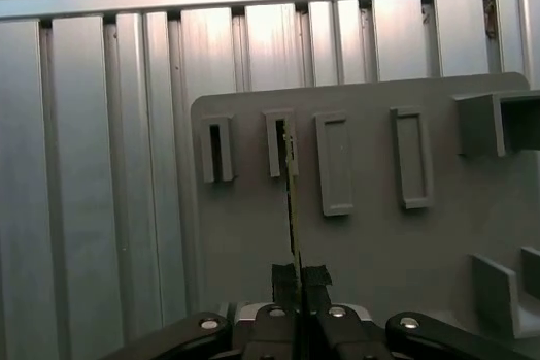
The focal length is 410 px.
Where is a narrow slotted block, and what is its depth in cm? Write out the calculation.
Position in the image: (332, 131)
Opposite edges: (331, 112), (339, 214)
Apparent size = √((339 - 331)² + (214 - 112)²) = 102 px
Real size ≈ 5.8 cm
Depth = focal length · real size / apparent size = 410 · 5.8 / 102 = 23.3 cm
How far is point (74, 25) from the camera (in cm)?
25.2
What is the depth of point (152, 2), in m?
0.253
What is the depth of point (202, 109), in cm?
24.5
